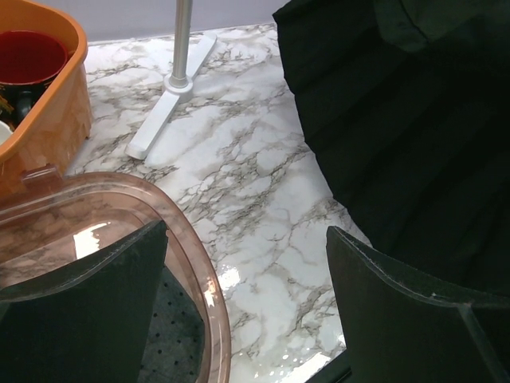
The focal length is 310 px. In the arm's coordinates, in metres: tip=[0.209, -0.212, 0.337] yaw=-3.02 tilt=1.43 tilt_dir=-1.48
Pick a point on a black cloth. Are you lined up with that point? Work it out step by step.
Black cloth: pixel (399, 89)
Where the gripper would land if lowered straight down: (196, 323)
Offset right in the image: about 0.214 m
Offset up in the image: about 0.259 m
Image right, in the arm's axes = (cos(yaw), sin(yaw)) = (cos(-3.02), sin(-3.02)) = (-0.993, -0.121)
Image up, in the arm's axes = (-sin(yaw), cos(yaw)) = (0.121, -0.993)
Move = offset right * image right + offset up * image up = 0.214 * (-0.993, -0.121) + 0.259 * (0.121, -0.993) = (-0.181, -0.283) m
Target = tip + move = (0.209, -0.212) + (-0.181, -0.283) = (0.028, -0.495) m
Distance to move = sqrt((-0.181)^2 + (-0.283)^2) = 0.336 m
Lined up (within 0.02 m)? 0.336 >= 0.02, so no
